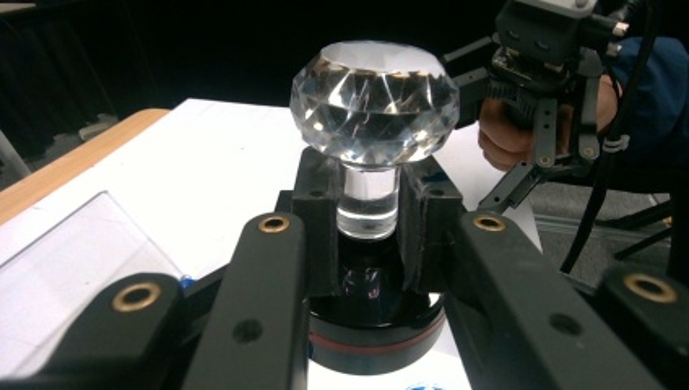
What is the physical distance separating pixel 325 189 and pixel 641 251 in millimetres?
1544

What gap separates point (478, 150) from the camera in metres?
0.42

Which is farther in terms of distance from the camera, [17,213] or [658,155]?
[17,213]

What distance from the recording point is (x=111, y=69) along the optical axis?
1.22 metres

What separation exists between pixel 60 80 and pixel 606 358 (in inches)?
98.24

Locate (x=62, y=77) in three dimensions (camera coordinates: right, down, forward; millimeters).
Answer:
(-1524, -638, 1887)

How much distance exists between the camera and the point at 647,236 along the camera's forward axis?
4.098 ft

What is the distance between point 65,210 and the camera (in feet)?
1.17

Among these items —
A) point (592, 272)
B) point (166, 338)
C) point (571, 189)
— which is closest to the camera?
point (166, 338)

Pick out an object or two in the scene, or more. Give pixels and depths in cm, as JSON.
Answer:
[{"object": "stamp", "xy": [374, 104], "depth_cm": 7.9}]

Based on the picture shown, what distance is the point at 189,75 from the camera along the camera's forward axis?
1.26 meters

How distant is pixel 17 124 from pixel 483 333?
2.31 m

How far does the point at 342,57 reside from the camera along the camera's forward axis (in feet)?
0.29

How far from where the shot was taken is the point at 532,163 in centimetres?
20.4

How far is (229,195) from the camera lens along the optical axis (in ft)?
1.21

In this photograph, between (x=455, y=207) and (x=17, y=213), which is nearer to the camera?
(x=455, y=207)

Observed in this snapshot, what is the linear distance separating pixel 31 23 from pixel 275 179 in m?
1.12

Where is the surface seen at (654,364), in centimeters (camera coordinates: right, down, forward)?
(4.4, 2.4, 5.0)
